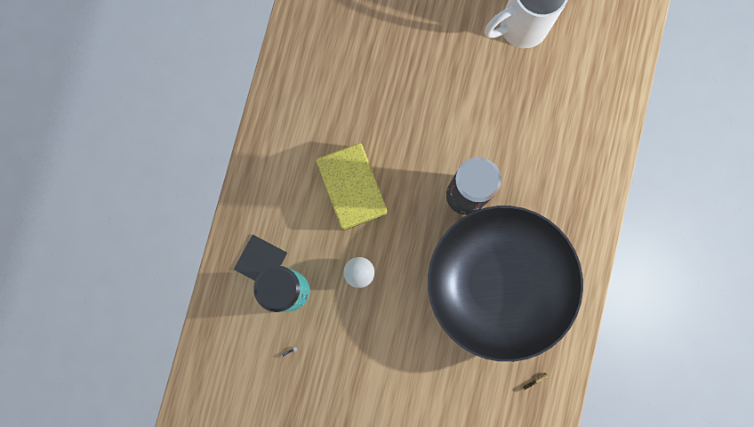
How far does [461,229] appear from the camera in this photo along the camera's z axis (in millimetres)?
968

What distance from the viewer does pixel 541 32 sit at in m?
0.976

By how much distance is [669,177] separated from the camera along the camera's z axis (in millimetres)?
1905

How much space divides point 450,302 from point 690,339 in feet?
3.707

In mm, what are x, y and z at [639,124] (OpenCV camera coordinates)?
(354, -120, 1017)

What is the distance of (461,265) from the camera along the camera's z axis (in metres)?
0.988

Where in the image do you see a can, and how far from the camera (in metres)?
[281,289], 0.857 metres

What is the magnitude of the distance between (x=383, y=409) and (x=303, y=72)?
0.461 meters

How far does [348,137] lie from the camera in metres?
1.015

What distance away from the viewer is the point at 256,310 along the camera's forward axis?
38.87 inches

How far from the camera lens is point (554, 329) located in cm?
95.1

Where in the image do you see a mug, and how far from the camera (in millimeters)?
[525, 22], 947 millimeters

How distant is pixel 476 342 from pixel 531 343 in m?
0.069

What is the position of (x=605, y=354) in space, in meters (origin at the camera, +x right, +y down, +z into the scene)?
(0.562, 0.346, 1.852)

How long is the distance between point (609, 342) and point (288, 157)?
1159 mm

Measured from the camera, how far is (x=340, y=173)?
978mm

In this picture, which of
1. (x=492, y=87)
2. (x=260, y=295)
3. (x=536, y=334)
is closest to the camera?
(x=260, y=295)

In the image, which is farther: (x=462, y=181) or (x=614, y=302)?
(x=614, y=302)

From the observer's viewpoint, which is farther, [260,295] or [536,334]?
[536,334]
